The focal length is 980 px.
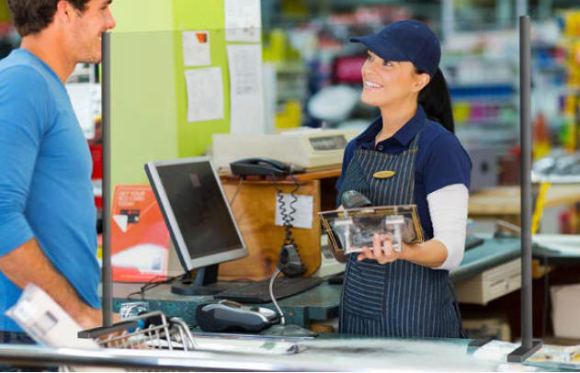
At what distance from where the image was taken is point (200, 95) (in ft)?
12.1

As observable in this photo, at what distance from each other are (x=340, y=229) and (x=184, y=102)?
153 cm

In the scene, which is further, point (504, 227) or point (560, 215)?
point (560, 215)

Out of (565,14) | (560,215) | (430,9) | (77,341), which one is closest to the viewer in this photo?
(77,341)

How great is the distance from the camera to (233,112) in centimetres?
384

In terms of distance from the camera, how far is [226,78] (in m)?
3.77

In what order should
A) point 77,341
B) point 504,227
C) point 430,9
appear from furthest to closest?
1. point 430,9
2. point 504,227
3. point 77,341

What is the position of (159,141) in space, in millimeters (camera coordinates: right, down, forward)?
(-477, -163, 3600)

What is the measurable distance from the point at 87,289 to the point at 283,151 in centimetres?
117

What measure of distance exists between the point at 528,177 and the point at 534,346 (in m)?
0.41

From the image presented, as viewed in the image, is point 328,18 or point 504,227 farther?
point 328,18

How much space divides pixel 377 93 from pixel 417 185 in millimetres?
279

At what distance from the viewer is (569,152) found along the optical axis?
7.81 metres

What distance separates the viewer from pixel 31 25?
2562mm

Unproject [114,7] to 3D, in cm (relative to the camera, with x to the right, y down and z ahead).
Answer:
(-65, -66, 364)

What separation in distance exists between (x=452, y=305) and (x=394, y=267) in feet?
0.78

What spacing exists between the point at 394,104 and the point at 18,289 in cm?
111

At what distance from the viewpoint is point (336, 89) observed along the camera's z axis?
8984 millimetres

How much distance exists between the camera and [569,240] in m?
4.65

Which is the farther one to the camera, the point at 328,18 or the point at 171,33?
the point at 328,18

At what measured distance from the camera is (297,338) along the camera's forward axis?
8.87 ft

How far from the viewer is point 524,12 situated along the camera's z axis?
886cm

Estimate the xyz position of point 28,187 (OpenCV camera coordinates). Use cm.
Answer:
(-63, 0, 238)
